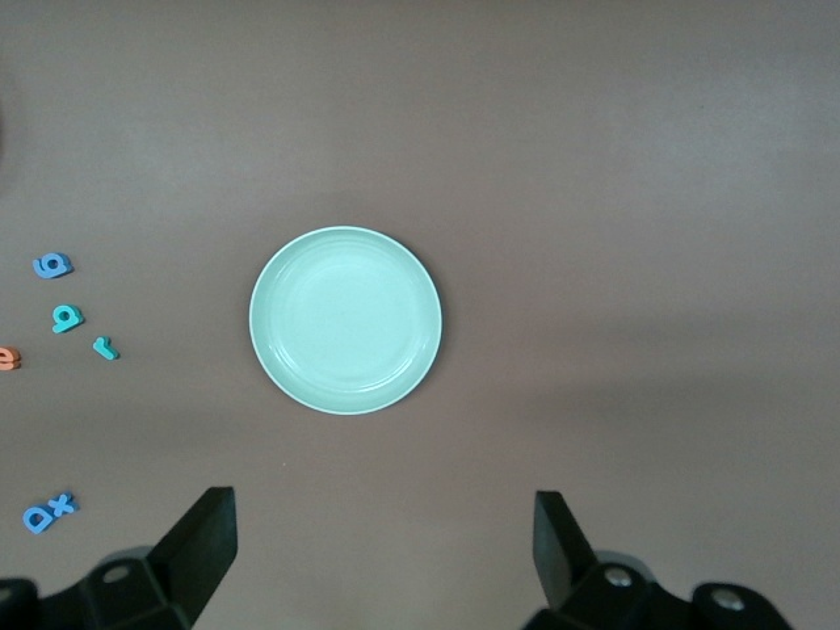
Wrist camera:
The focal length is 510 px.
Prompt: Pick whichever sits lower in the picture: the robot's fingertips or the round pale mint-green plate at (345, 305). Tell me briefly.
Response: In the picture, the robot's fingertips appear lower than the round pale mint-green plate at (345, 305).

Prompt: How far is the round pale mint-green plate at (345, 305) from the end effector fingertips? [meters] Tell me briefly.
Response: Roughly 0.39 metres.

